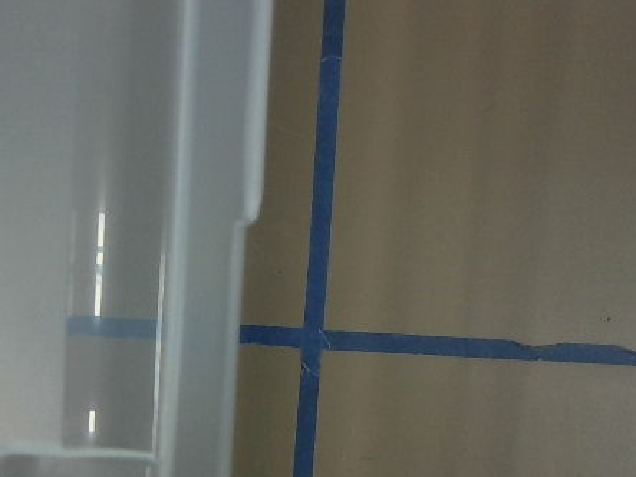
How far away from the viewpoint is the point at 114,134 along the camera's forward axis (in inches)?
12.51

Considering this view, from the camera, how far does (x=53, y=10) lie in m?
0.31

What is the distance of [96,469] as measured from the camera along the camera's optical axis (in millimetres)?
331

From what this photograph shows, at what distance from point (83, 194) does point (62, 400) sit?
10.3 cm

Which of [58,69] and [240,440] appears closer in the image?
[58,69]

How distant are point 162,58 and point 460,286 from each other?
0.18 metres

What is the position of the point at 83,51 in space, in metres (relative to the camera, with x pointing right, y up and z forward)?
(-0.110, 0.088, 0.314)

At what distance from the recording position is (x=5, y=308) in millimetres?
321

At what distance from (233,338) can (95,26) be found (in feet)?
0.53

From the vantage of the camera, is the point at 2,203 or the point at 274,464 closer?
the point at 2,203

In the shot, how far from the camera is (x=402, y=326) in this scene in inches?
13.21

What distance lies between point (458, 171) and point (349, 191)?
0.05 m

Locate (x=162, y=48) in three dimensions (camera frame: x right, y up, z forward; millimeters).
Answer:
(-73, 89, 316)

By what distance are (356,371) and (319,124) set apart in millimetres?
124

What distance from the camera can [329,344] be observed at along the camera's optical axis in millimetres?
334

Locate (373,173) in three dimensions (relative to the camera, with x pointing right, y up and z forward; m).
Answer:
(0.027, 0.032, 0.328)

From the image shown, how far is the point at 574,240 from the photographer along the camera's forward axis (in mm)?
338

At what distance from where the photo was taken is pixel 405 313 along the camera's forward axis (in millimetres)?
335

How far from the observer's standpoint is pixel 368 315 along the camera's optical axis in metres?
0.33

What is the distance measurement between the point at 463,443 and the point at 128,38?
10.22 inches

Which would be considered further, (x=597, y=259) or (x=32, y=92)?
(x=597, y=259)
